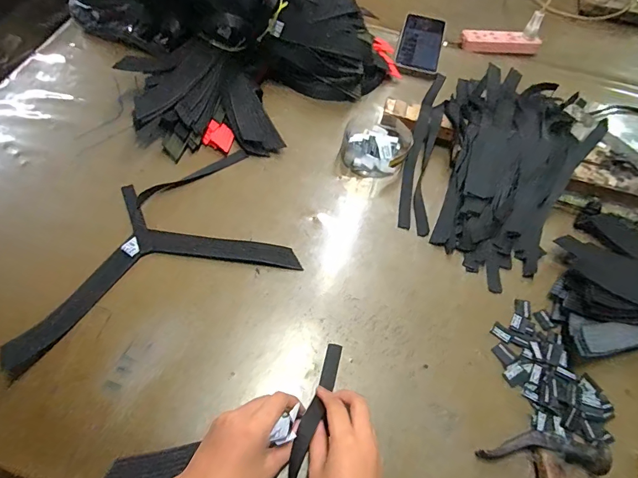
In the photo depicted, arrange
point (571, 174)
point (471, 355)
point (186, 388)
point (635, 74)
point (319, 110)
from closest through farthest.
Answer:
point (186, 388) → point (471, 355) → point (571, 174) → point (319, 110) → point (635, 74)

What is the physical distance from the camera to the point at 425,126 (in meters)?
0.603

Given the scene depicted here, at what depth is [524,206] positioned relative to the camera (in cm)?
55.9

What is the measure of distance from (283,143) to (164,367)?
362 mm

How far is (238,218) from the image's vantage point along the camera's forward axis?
1.719ft

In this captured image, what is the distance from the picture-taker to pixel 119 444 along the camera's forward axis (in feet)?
1.201

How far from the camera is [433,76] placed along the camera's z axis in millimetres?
730

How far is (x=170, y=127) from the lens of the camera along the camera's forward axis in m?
0.570

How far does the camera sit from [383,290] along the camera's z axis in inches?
19.46

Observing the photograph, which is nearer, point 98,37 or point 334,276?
point 334,276

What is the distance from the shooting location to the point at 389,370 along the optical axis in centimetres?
43.8

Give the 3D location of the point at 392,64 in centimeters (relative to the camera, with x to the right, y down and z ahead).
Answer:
(12.4, -29.9, 70.8)

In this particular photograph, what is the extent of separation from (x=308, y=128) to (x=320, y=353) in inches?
14.36

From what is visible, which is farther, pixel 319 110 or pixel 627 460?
pixel 319 110

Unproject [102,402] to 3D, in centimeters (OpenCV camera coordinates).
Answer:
(-23.0, 17.3, 38.3)

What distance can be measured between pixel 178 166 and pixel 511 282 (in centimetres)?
48.4

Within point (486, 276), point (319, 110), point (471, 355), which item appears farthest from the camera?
point (319, 110)

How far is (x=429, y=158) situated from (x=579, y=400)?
37.4cm

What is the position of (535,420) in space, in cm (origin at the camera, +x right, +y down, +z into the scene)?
(23.3, 19.8, 42.3)

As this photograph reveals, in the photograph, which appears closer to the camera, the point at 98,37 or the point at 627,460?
the point at 627,460

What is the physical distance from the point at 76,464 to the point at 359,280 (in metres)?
0.366

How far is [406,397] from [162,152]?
0.469 metres

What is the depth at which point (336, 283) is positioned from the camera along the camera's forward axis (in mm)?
488
